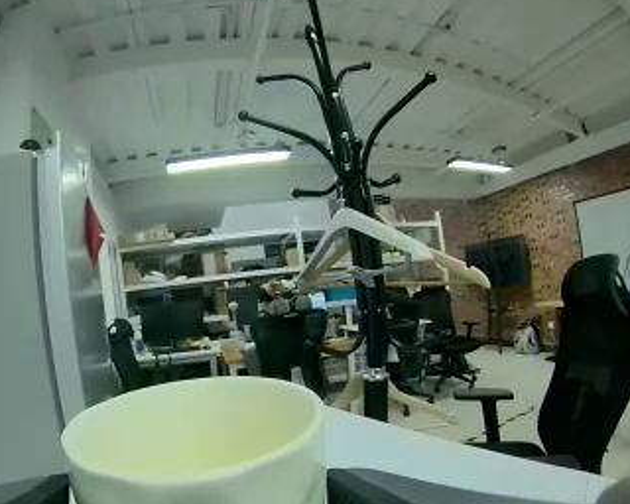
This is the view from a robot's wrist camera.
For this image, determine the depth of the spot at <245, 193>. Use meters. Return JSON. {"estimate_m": 3.632}
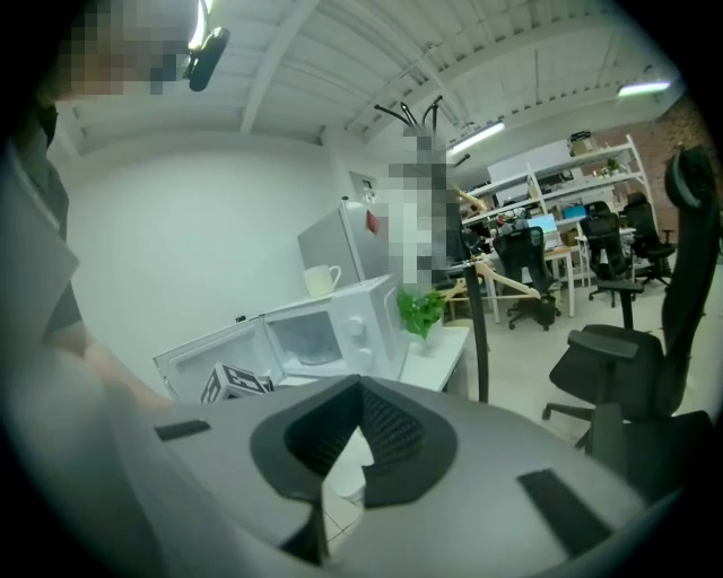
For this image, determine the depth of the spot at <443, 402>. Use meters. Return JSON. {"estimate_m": 0.066}
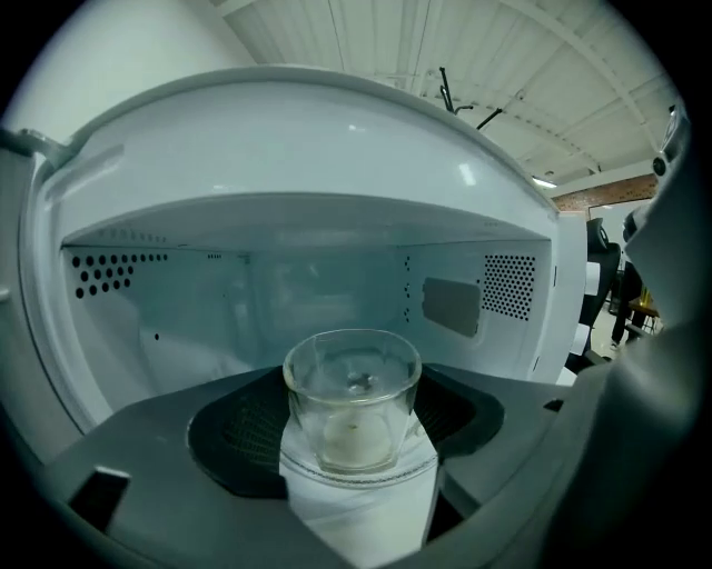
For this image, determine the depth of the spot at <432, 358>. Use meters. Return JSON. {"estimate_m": 0.253}
